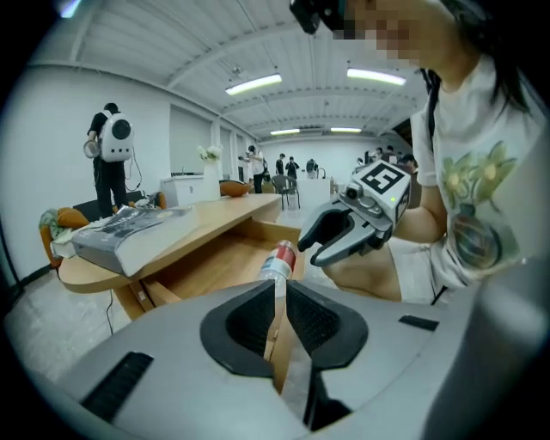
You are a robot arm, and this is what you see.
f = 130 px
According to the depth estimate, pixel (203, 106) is 2.56 metres from the camera.
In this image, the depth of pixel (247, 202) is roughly 0.57 metres.
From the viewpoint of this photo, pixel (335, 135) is 4.79 metres away.
